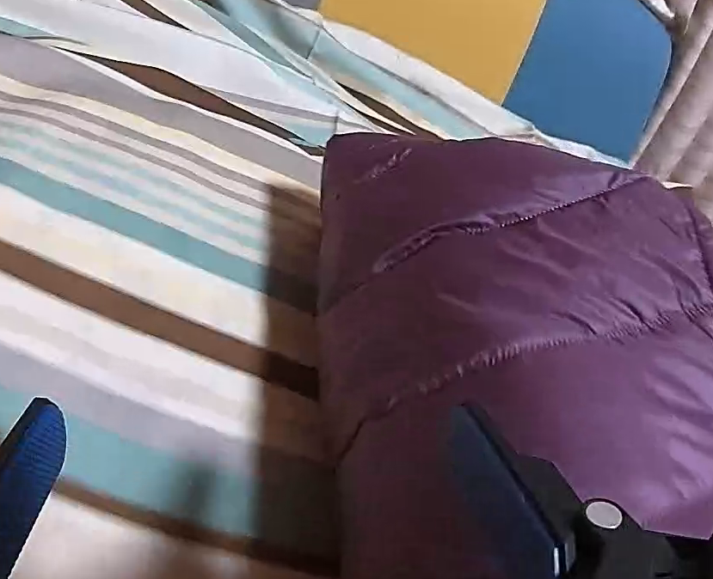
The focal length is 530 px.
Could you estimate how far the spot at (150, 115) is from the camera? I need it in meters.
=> 0.323 m.
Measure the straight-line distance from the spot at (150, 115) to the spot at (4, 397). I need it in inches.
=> 9.0 in.
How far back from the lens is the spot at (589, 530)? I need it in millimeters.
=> 76 mm.
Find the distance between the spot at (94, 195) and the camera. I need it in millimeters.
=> 249 mm.
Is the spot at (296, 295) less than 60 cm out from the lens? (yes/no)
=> Yes.
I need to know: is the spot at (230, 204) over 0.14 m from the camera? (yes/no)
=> Yes.
